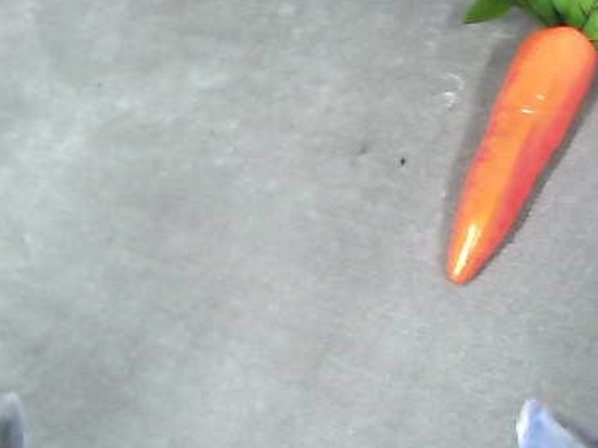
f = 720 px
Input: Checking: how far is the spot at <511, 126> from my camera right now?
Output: About 36 centimetres.
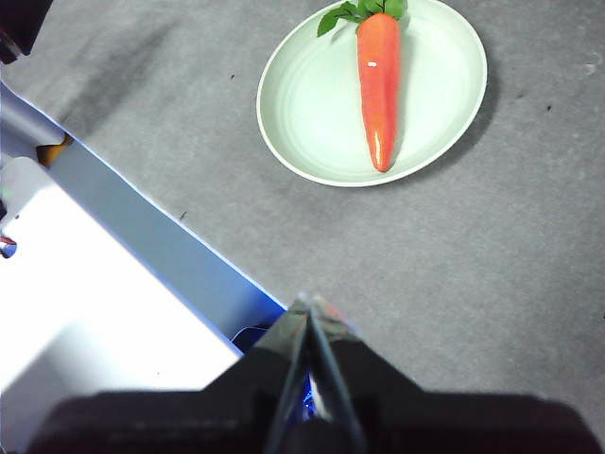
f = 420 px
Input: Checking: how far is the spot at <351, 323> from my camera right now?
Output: About 33 centimetres.
